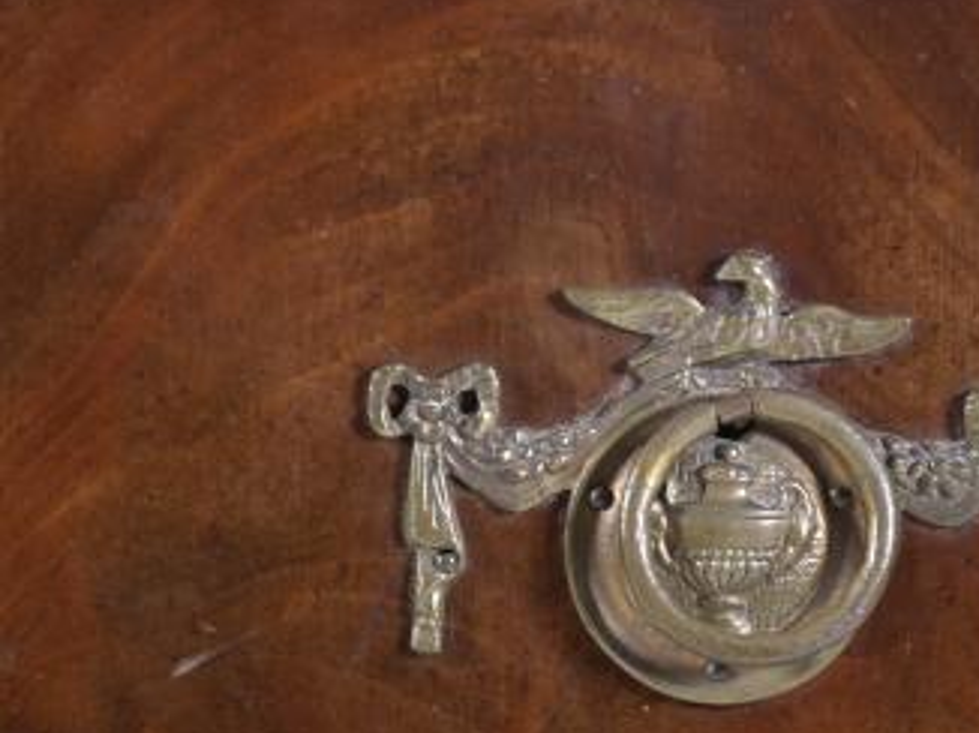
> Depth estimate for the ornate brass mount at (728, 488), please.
~43.8 cm
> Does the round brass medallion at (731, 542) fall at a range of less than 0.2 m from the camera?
No
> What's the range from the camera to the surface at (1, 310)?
~43.8 cm
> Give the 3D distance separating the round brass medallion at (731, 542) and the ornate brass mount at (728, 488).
~0.8 cm
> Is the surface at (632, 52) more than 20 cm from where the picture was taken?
Yes
